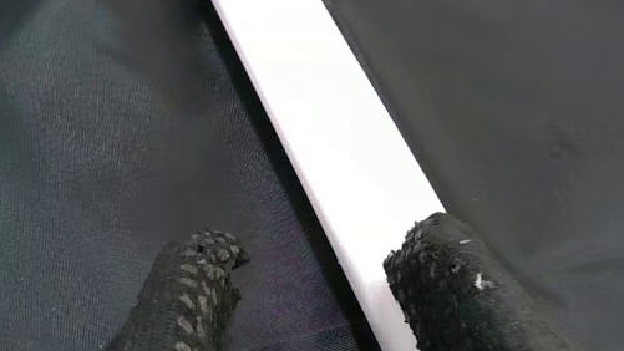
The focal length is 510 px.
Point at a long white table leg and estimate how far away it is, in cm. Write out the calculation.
Pixel: (308, 133)
Edge pixels: (319, 221), (421, 171)
Size in pixels = √((421 - 319)² + (221 - 171)²) = 114 px
Real size ≈ 3.0 cm
Distance from the camera = focal length × real size / size in pixels = 510 × 3.0 / 114 = 13.4 cm
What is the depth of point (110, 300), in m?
0.129
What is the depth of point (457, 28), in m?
0.171
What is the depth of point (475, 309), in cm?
6.8
